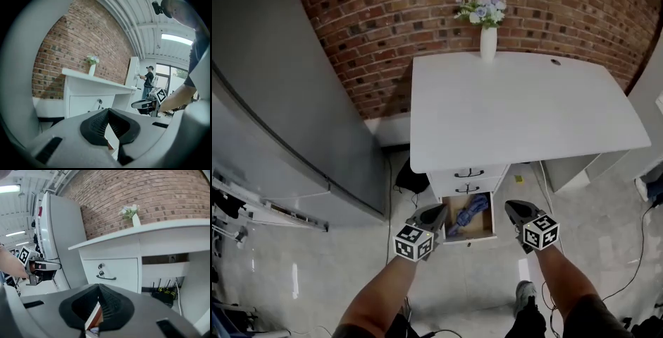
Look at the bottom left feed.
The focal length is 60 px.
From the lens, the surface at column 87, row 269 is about 36.9cm away.
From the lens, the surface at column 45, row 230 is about 51.4cm away.
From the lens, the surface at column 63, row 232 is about 61.0cm away.
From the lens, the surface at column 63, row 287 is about 63.4cm away.
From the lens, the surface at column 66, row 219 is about 64.2cm away.
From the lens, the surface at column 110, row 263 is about 26.9cm away.
